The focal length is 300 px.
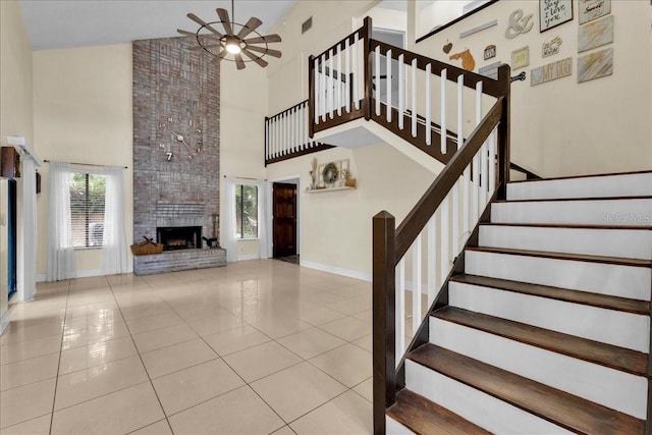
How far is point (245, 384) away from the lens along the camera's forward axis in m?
2.24

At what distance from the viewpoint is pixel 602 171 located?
10.3 feet

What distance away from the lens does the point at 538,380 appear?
1562 mm

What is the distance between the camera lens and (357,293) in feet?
15.5

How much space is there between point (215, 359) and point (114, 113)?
243 inches

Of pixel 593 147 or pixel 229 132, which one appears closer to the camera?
pixel 593 147

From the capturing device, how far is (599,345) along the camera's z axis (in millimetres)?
1527

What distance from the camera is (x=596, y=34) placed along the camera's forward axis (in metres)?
3.16

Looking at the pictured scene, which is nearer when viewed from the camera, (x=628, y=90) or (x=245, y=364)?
(x=245, y=364)

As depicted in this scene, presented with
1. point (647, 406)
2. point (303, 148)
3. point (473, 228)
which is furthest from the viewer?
point (303, 148)

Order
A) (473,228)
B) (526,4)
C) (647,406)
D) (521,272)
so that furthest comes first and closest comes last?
(526,4)
(473,228)
(521,272)
(647,406)

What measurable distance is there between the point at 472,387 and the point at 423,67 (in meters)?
3.16

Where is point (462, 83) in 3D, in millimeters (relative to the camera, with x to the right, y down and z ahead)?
(1350, -1335, 2988)

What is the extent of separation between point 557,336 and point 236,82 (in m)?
8.61

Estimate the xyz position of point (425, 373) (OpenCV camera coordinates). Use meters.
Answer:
(0.58, 0.91, 1.75)

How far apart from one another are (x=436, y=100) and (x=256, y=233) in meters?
5.74

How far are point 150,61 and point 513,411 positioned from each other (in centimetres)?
845

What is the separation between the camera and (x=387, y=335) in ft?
5.44

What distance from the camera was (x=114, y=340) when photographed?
9.90 feet

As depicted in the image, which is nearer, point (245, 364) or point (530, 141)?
point (245, 364)

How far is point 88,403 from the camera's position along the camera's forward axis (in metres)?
2.01

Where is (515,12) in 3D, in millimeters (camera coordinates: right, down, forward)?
(2364, -2547, 3746)

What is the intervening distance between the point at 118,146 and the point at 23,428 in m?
5.99
